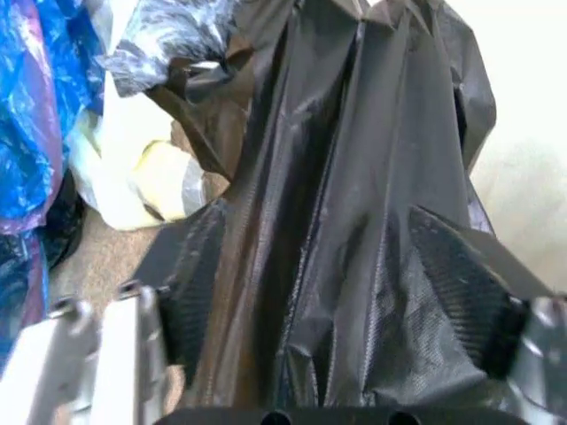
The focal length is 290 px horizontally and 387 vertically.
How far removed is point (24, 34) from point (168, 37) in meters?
0.348

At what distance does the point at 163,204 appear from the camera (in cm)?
45.5

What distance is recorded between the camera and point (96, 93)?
17.69 inches

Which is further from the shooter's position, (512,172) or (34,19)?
(34,19)

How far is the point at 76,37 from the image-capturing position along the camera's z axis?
449 mm

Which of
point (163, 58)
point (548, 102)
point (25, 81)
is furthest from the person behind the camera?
point (25, 81)

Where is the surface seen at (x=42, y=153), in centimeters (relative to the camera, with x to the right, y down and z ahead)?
(-31.0, -6.0, 37.2)

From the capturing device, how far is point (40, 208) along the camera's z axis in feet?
1.285

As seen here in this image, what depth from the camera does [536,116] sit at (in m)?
0.234

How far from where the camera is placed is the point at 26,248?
412 millimetres

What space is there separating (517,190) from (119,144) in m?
0.489

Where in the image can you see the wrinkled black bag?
[355,221]

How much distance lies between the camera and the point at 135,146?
1.458 ft

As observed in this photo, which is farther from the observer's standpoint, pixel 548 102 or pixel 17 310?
pixel 17 310

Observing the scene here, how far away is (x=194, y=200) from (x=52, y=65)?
23.7 centimetres

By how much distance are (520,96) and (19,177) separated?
57.3cm

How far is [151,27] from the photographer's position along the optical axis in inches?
6.36

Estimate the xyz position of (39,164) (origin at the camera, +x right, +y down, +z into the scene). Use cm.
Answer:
(-32.1, -5.1, 38.1)
